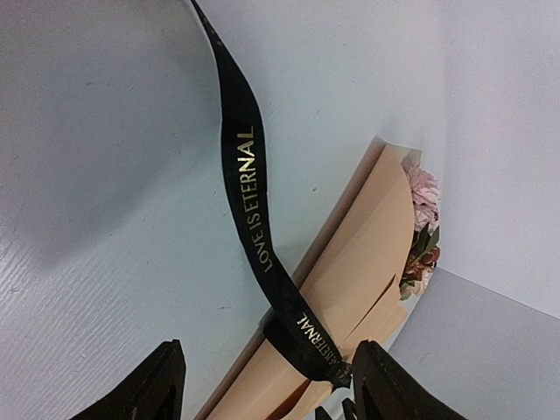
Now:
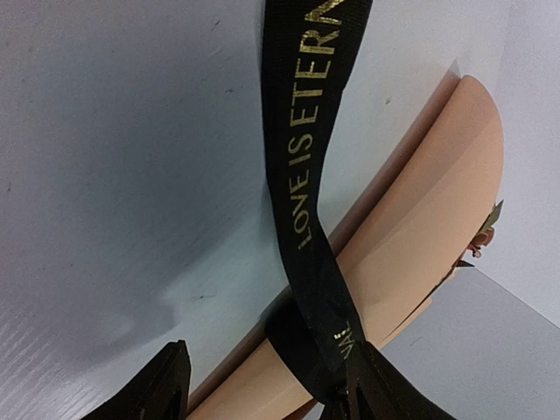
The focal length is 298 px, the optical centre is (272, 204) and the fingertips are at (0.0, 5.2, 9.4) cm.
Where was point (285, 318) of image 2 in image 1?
[274, 321]
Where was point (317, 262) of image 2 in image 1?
[277, 278]
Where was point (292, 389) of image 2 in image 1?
[288, 372]
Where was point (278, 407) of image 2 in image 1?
[280, 387]
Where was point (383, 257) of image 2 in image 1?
[332, 276]
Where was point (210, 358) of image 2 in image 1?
[227, 355]
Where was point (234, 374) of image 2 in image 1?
[245, 369]
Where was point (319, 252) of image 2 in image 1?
[278, 272]
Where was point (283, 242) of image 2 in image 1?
[254, 269]
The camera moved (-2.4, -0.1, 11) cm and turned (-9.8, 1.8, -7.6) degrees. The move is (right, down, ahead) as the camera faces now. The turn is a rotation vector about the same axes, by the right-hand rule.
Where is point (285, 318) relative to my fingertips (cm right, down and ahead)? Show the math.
Same point in image 1: (274, 321)
Lens distortion: too large to triangulate
Estimated depth ≈ 15.1 cm
Right of the camera ≈ 0.7 cm
Down from the camera ≈ 6.1 cm
Offset = (right, down, depth) − fingertips = (0.7, 6.1, 15.1) − (0.0, 5.2, 9.4) = (0.7, 0.9, 5.7) cm
Between the fingers? no
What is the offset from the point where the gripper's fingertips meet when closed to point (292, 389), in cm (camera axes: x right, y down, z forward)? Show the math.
Same point in image 1: (288, 372)
Lens distortion: large, but it has little effect on this depth
Corrected for the turn = (288, 372) rotated by (9.8, -1.8, 7.6) degrees = (260, 310)
Disparity in y = 310 − 389 = -79 px
Pixels from centre = 310 − 204 = 106 px
Depth = (focal length × move down − pixels from centre × move ahead) / disparity = (298 × (-0.1) − 106 × 11) / (-79) = (-29.8 − 1166) / (-79) = -1195.8 / (-79) = 15.1 cm
Right of the camera ≈ 1.2 cm
Down from the camera ≈ 10.8 cm
Offset = (right, down, depth) − fingertips = (1.2, 10.8, 15.1) − (0.0, 5.2, 9.4) = (1.2, 5.6, 5.7) cm
Between the fingers? no
